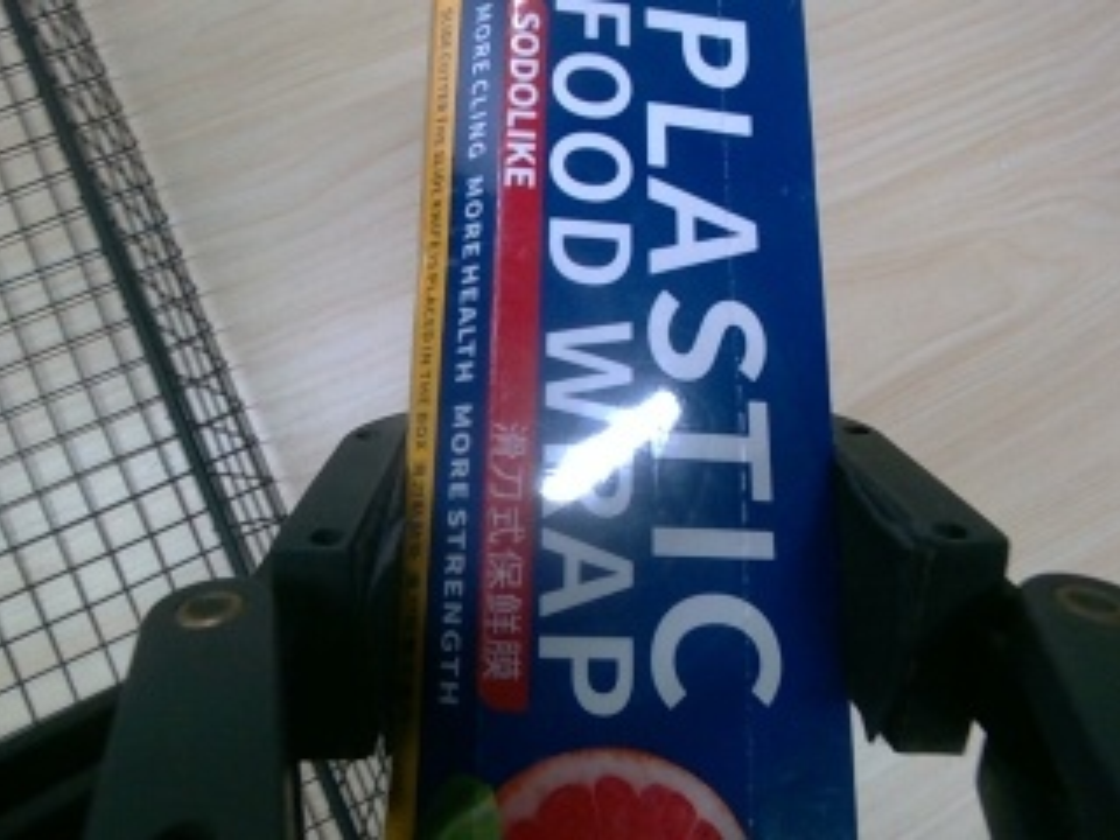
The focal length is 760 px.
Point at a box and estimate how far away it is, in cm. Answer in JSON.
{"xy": [628, 701], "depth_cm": 7.8}
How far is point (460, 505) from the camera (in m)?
0.084
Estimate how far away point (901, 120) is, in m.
0.276
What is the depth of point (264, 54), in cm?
25.3
